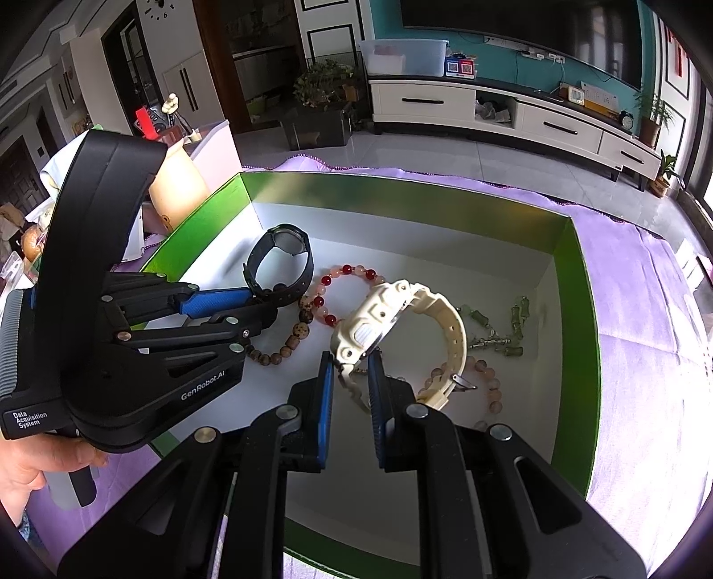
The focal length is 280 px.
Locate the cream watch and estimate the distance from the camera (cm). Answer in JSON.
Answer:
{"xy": [392, 320], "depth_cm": 11.2}

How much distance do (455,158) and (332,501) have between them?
1475 mm

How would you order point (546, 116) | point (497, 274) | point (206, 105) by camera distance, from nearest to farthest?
point (497, 274) → point (546, 116) → point (206, 105)

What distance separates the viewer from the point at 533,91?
1.01m

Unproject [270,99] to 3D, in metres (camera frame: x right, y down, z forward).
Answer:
(-0.942, -2.169, 2.480)

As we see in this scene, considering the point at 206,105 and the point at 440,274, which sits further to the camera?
the point at 206,105

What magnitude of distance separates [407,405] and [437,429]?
0.01 m

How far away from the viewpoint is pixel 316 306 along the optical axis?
0.20 m

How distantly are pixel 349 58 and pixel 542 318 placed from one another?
1940 millimetres

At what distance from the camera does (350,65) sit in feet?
4.45

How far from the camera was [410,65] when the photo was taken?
111.2 centimetres

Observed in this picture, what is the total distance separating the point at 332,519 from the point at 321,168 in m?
0.38

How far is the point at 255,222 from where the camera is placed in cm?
26.2

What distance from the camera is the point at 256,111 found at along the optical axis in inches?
92.67

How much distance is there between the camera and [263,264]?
0.795ft

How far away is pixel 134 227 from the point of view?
25.7cm

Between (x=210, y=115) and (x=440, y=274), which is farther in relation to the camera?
(x=210, y=115)

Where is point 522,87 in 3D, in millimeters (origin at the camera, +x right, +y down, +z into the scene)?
(1009, -1202, 1060)

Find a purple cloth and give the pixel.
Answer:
(633,285)
